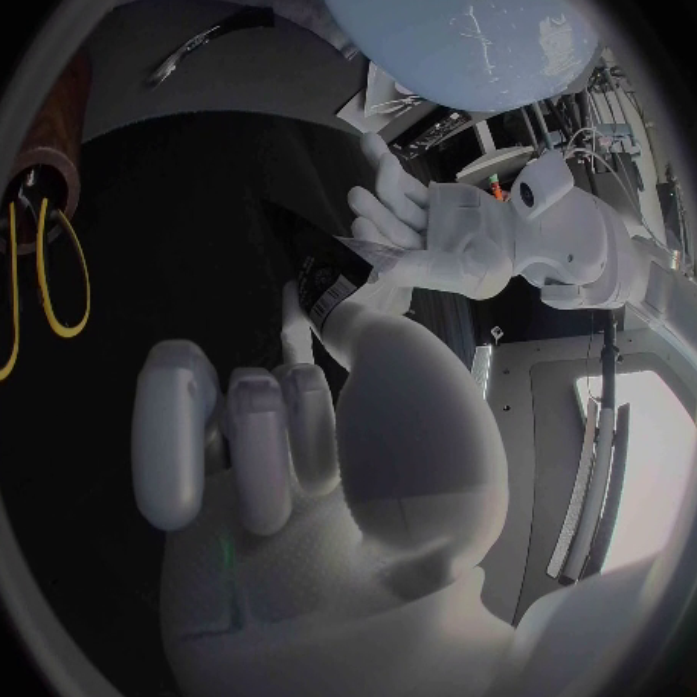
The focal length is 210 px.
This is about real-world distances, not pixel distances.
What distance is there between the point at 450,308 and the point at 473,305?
1.093 metres

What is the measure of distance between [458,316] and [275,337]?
1.987 m

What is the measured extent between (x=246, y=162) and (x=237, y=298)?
1.137 ft

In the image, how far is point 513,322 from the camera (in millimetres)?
2194

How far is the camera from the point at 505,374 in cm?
197.8

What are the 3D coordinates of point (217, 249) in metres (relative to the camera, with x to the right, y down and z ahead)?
(-0.326, -0.200, 0.425)

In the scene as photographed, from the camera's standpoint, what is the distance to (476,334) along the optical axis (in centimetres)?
266.7

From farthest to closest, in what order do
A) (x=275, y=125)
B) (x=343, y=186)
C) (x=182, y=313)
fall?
(x=343, y=186) > (x=275, y=125) > (x=182, y=313)

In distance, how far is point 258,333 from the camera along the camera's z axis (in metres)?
0.508

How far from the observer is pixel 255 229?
0.500 meters

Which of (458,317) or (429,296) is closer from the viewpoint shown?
(429,296)

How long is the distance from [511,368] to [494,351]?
0.425m

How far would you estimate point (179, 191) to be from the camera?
1.101 ft

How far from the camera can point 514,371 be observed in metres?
1.919

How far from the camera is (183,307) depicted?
362 mm

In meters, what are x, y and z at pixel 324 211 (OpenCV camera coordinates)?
(-0.088, -0.412, 0.698)

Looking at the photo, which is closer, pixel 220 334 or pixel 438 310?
pixel 220 334
